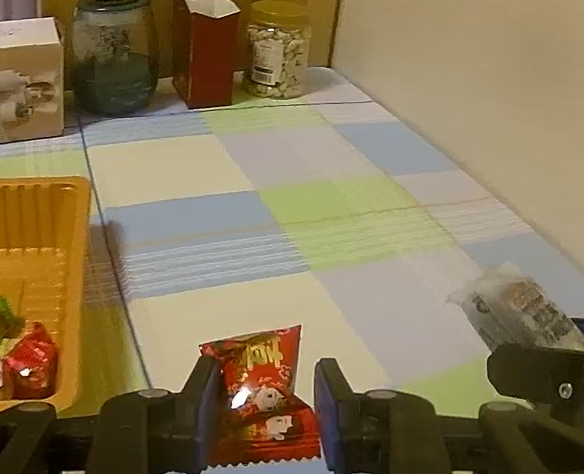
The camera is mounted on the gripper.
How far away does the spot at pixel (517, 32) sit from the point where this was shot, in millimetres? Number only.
590
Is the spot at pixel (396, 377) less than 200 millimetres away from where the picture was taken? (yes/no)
No
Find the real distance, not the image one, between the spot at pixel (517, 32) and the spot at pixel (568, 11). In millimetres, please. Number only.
83
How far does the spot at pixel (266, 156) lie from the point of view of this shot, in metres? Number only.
0.690
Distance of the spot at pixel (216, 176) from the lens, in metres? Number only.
0.636
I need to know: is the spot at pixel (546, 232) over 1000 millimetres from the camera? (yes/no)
No
